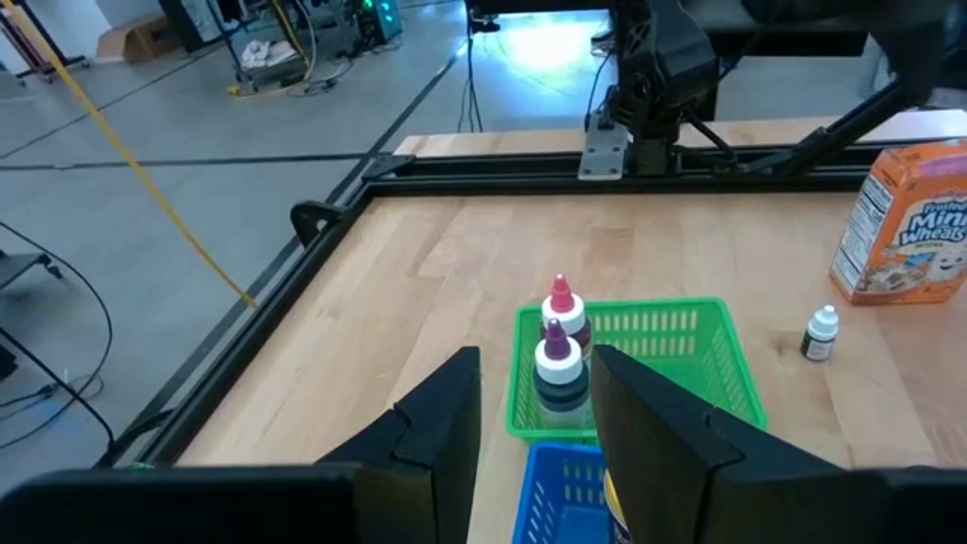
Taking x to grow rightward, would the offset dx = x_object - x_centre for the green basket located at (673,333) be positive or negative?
positive
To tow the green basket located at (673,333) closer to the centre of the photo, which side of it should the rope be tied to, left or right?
left
